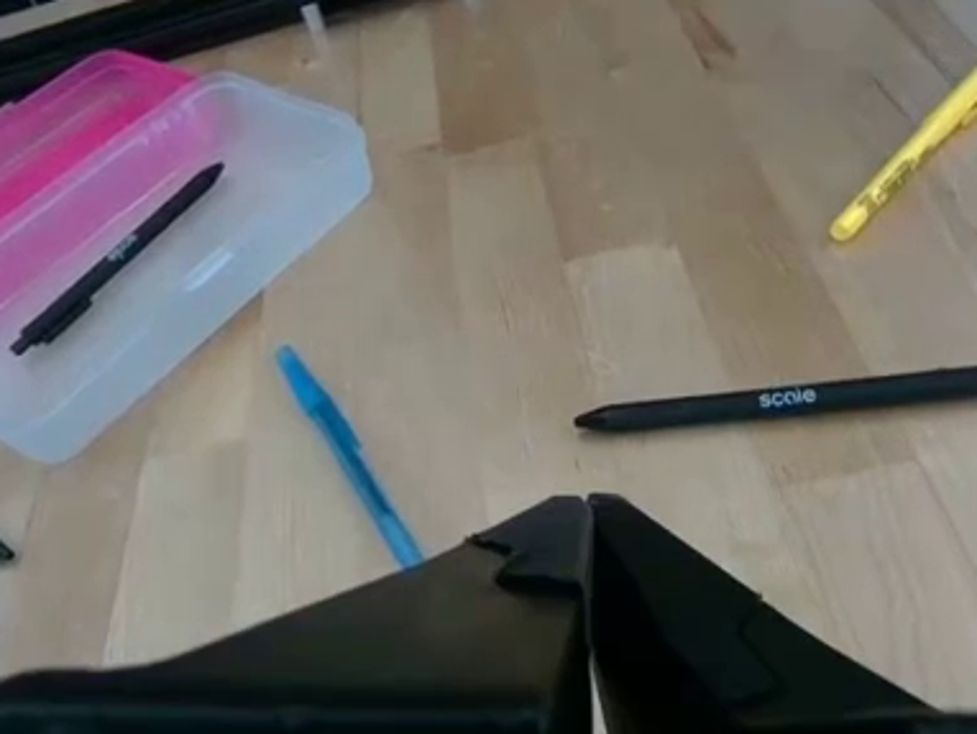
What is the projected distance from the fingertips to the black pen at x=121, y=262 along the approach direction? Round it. 31 centimeters
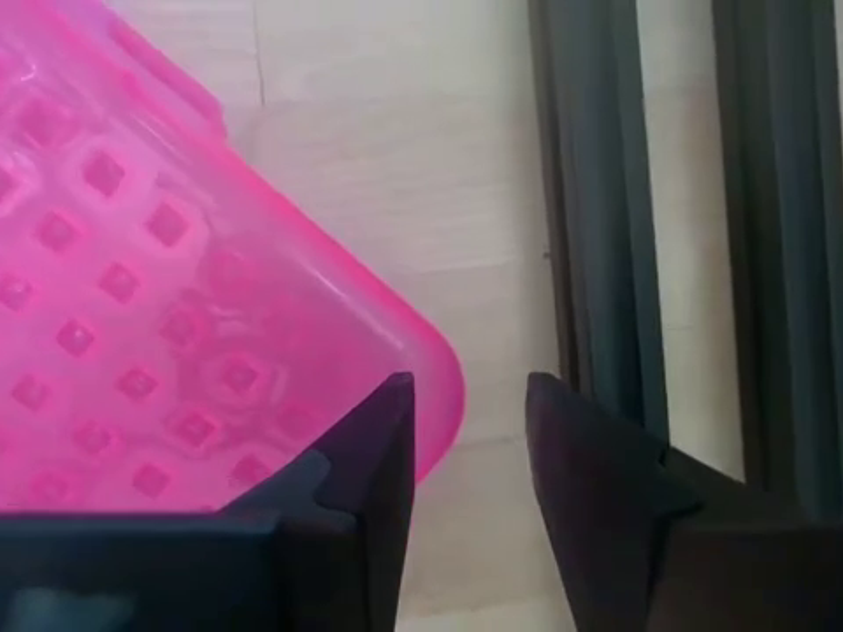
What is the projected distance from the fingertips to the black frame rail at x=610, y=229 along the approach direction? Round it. 4 centimeters
